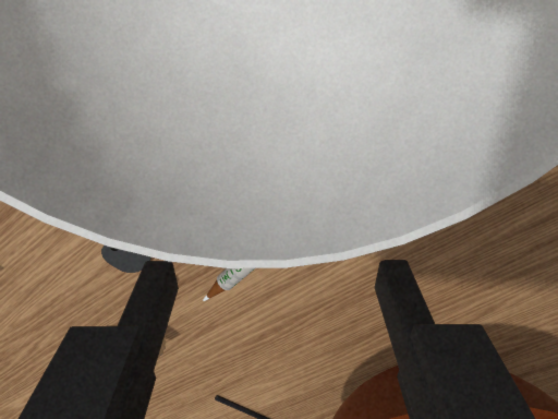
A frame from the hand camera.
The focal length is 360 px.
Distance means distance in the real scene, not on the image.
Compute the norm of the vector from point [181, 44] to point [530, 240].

~7.8 in

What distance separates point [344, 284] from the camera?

~8.5 in

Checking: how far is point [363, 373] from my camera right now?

~10.6 in

